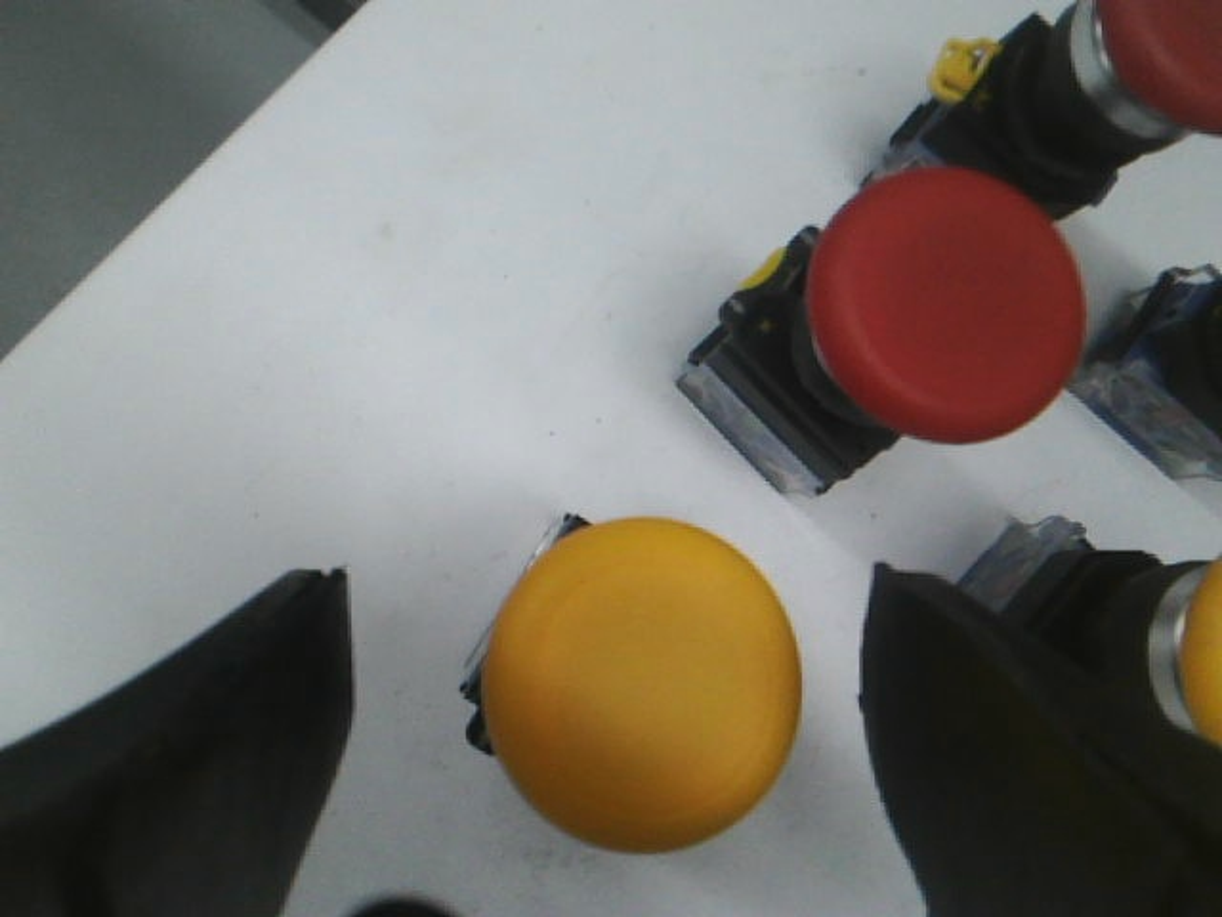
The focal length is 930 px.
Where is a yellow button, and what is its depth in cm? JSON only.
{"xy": [642, 677], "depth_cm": 11.0}
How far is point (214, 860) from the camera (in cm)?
8.4
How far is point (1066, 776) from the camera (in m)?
0.079
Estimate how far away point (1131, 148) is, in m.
0.158
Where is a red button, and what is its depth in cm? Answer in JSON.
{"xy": [944, 287], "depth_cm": 12.6}
